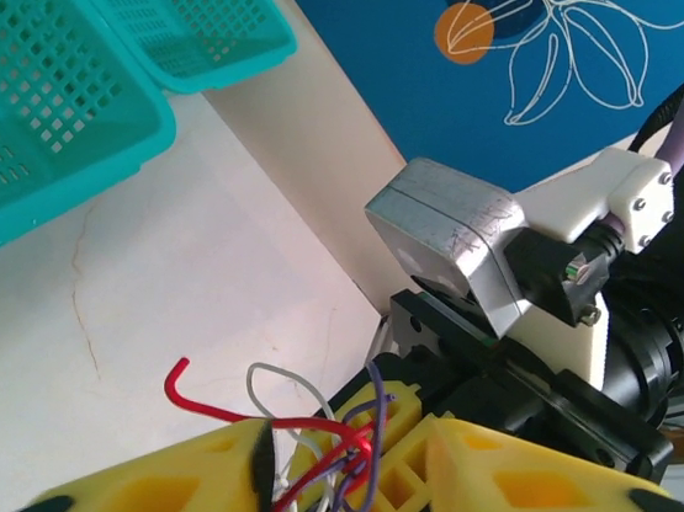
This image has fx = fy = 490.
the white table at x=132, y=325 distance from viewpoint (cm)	37
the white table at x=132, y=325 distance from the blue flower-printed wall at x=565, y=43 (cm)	49
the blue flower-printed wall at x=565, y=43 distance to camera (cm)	49
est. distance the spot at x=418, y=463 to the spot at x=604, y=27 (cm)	50
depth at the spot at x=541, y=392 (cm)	15
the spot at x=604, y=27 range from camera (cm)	47
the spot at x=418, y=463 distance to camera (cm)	14
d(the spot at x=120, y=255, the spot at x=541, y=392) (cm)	34
